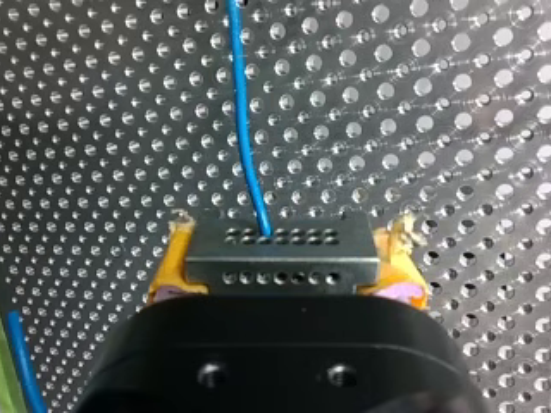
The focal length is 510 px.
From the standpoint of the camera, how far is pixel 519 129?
0.270 meters

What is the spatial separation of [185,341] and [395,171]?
9.55 inches

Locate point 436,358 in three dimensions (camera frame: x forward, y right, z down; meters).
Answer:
(0.079, 0.025, 0.023)

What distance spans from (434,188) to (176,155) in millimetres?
175

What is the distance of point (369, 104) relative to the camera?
0.972 feet

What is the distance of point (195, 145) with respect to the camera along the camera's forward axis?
13.75 inches

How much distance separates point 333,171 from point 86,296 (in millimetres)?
251

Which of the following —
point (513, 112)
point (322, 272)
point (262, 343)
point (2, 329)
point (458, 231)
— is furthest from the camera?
point (2, 329)

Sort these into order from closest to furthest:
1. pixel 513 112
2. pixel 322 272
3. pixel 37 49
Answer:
pixel 322 272 < pixel 513 112 < pixel 37 49

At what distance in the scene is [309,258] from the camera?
0.372ft

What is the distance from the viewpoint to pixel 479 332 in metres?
0.313

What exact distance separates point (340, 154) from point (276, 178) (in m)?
0.046

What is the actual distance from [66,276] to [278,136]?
23.7cm

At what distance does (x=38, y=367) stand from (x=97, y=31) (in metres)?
0.326

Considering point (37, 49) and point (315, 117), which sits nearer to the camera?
point (315, 117)

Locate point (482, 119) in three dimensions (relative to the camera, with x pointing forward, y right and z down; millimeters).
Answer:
(276, 111, -46)

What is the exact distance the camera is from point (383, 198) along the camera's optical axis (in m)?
0.310

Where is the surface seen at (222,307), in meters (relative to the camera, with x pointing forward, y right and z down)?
(0.085, -0.009, 0.017)

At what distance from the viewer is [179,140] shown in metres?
0.355

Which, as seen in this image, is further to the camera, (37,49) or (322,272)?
(37,49)

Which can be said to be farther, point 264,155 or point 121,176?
point 121,176

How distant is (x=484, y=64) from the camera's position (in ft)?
0.874

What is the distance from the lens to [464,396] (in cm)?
7.3
